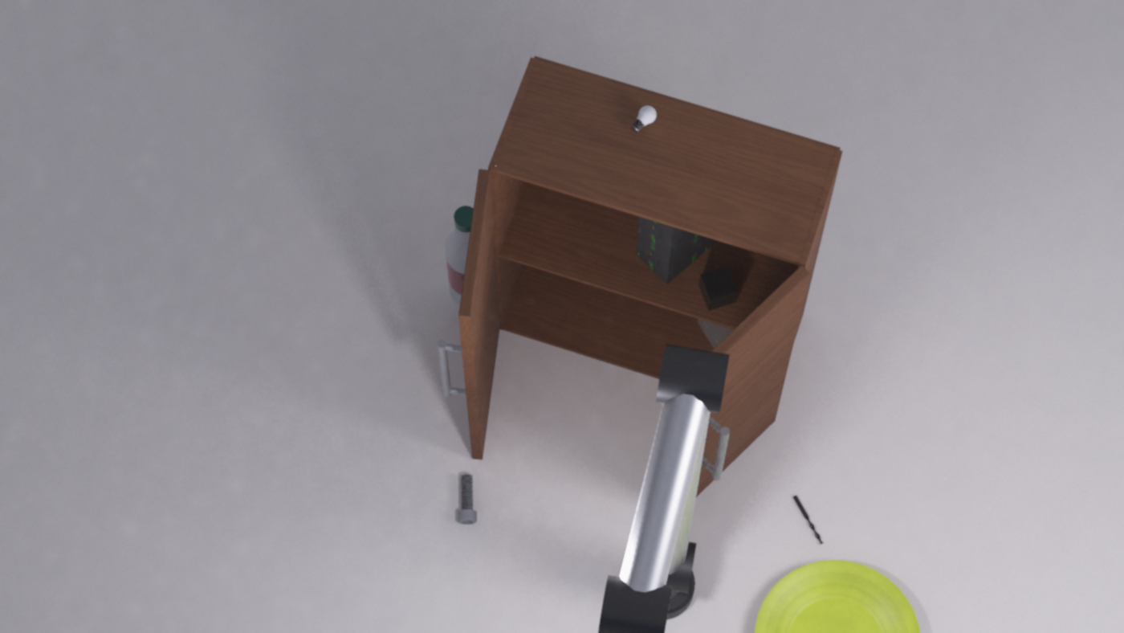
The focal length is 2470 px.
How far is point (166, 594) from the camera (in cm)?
319.3
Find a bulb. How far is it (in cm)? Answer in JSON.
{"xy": [644, 118], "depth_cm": 288.1}
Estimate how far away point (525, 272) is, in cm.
335.8
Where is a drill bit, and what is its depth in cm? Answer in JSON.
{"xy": [807, 517], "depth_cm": 322.9}
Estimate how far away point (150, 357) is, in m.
3.318
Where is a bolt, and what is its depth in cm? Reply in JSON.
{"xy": [466, 501], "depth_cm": 322.2}
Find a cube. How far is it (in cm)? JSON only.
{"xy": [718, 287], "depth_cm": 304.5}
